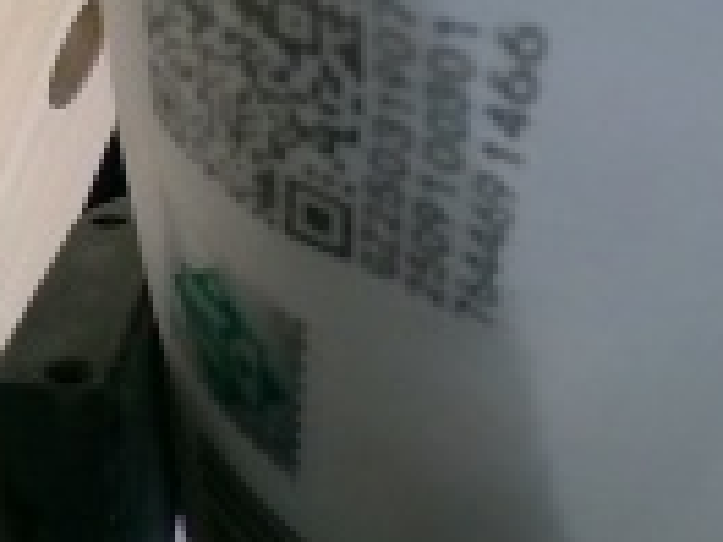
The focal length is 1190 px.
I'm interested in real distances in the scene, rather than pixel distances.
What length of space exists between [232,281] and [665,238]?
0.024 metres

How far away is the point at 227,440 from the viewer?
0.075 m

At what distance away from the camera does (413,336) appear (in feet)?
0.198

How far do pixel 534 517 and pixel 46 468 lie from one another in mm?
31

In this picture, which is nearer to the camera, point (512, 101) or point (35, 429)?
point (512, 101)

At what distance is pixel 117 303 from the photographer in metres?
0.086

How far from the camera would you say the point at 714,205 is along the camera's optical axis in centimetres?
5.1

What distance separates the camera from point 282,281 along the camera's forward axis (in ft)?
0.205

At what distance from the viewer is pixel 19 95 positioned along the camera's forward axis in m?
0.401

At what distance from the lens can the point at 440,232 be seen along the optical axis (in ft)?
0.183

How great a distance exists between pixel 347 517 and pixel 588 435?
17 millimetres

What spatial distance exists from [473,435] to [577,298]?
11mm

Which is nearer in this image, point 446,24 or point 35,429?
point 446,24

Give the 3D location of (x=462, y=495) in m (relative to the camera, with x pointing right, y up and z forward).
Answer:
(0.005, -0.012, 0.066)

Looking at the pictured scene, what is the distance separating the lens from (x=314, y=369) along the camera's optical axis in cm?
6.5

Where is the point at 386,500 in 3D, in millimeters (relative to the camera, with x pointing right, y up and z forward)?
(1, -13, 69)

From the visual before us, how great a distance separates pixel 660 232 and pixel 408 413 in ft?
0.059

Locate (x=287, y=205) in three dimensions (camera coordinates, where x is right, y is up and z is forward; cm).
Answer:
(-0.4, 0.3, 5.9)

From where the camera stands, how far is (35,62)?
0.402 meters
